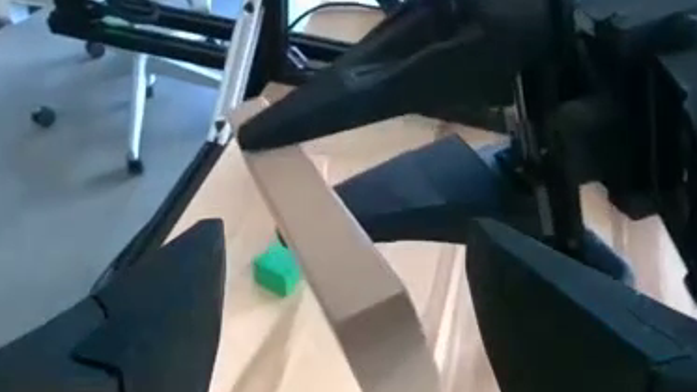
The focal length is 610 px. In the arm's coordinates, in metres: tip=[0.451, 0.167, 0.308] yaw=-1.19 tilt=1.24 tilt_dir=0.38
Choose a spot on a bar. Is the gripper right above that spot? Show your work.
Bar: at (369, 316)
Where the gripper would land: (347, 304)
Error right in the picture ≈ 0.005 m
Error up in the picture ≈ -0.002 m
Picture right, in the arm's axes = (cos(yaw), sin(yaw)) = (cos(-1.19), sin(-1.19)) = (0.372, -0.928)
Picture up, in the arm's axes = (-sin(yaw), cos(yaw)) = (0.928, 0.372)
Move = error right * picture right + error up * picture up = 0.005 * (0.372, -0.928) + (-0.002) * (0.928, 0.372) = (0.000, -0.005) m
Goal = tip + move = (0.451, 0.167) + (0.000, -0.005) = (0.451, 0.162) m
Length of the move = sqrt(0.000^2 + (-0.005)^2) = 0.005 m
Lined up (within 0.02 m)? 0.005 < 0.02, so yes
